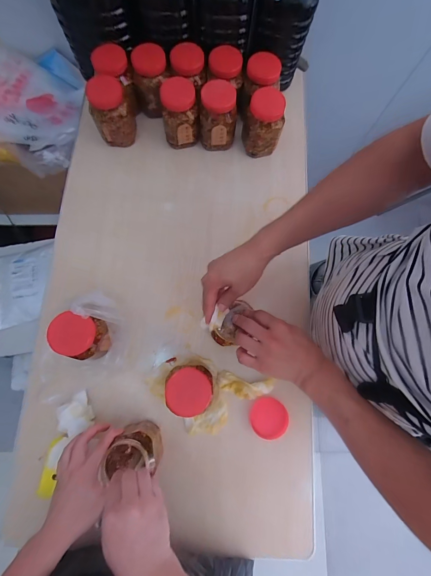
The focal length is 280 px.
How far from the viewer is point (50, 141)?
0.66 meters

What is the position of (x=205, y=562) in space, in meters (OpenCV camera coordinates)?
(-0.015, 0.427, 0.445)

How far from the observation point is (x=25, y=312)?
875 millimetres

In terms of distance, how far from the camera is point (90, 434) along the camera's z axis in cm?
44.6

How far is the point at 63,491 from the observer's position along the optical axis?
0.41 meters

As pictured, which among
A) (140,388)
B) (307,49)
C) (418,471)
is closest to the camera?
(418,471)

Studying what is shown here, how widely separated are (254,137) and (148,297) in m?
0.41

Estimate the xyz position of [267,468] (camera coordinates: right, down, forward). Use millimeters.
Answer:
(106, 367, 579)

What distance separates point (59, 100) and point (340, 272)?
83.2 centimetres

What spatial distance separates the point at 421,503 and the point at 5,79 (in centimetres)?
111.4

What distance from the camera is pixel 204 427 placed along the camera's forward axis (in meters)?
0.54

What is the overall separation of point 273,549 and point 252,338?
397mm

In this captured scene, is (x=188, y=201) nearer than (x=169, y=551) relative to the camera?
No

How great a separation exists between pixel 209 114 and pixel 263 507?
2.544 feet

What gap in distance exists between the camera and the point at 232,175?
777 millimetres

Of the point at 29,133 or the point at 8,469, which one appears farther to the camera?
the point at 8,469

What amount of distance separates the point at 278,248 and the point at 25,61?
83.7 cm

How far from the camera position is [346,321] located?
0.38 m

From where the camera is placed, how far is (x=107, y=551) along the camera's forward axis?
305mm

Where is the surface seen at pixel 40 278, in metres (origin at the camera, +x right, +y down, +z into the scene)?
(-0.541, -0.028, 0.880)

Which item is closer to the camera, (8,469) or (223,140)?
(223,140)

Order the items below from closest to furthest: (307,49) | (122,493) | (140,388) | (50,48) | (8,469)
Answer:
1. (122,493)
2. (140,388)
3. (50,48)
4. (307,49)
5. (8,469)

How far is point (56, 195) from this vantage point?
86.1 centimetres
